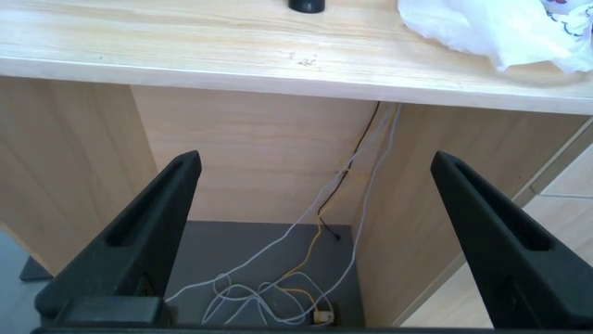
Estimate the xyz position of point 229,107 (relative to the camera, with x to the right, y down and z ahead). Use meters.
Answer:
(-0.191, -0.186, 0.872)

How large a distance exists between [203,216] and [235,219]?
131mm

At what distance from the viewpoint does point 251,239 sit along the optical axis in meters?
1.236

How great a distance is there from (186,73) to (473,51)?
0.309 meters

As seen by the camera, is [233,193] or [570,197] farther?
[233,193]

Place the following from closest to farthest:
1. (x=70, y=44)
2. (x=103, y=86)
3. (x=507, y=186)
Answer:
(x=70, y=44), (x=507, y=186), (x=103, y=86)

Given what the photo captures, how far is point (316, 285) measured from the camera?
1.139 meters

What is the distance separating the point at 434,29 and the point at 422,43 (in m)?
0.028

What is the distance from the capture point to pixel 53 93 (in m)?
0.553

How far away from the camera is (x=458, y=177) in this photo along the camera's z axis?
4.60 inches

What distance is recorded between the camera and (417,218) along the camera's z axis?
2.462 feet

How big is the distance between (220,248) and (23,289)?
2.164 ft

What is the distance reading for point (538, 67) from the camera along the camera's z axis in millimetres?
333

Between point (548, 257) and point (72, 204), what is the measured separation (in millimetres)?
744

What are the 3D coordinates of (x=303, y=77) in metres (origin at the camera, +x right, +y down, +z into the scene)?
(0.006, -0.085, 0.276)

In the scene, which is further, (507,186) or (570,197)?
(507,186)

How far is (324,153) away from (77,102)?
2.187 feet

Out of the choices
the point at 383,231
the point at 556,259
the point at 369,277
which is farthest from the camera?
the point at 369,277

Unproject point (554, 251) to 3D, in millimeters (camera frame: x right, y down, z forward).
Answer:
(70, 21, 83)

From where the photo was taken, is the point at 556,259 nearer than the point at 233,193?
Yes

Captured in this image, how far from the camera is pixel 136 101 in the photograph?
85.5 cm

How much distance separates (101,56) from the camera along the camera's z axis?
27.8 cm

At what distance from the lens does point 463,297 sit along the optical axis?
674mm
